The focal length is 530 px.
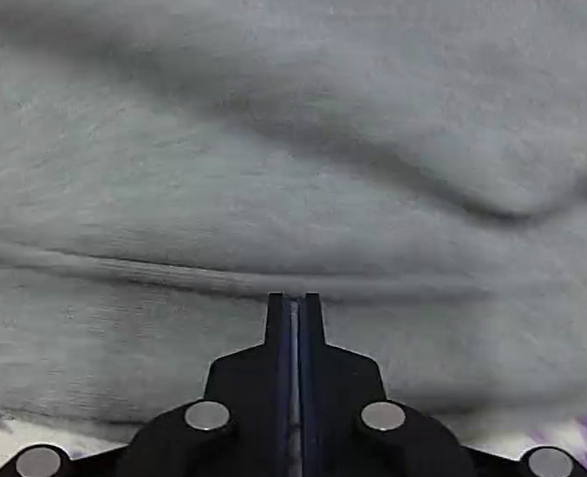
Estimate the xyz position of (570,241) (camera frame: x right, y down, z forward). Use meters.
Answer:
(0.086, 0.003, 0.151)

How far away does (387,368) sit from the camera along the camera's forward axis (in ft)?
0.426

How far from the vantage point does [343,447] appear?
0.248 feet

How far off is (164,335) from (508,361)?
0.295 feet

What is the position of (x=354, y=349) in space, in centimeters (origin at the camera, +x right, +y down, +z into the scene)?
(1.5, 2.8, 13.1)

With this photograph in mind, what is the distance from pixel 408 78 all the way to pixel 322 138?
3.6 centimetres

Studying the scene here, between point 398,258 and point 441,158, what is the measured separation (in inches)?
1.31

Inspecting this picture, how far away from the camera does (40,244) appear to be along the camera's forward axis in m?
0.126

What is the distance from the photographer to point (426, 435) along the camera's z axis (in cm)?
7.3

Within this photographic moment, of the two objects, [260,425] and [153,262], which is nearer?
[260,425]

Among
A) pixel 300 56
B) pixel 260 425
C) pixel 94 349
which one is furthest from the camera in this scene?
pixel 300 56

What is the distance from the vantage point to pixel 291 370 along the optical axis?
0.095m

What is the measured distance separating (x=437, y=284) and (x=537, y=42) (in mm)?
105

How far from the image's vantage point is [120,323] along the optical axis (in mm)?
124

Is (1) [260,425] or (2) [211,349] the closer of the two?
(1) [260,425]

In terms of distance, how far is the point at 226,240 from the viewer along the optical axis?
0.442 ft

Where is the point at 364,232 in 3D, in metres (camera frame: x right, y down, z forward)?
(0.019, -0.001, 0.142)

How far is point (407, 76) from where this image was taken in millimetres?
158

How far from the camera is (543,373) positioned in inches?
5.28

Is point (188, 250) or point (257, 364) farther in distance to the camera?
point (188, 250)

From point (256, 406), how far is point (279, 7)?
121 millimetres

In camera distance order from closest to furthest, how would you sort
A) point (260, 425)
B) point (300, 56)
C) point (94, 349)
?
point (260, 425), point (94, 349), point (300, 56)

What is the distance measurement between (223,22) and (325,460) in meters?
0.120
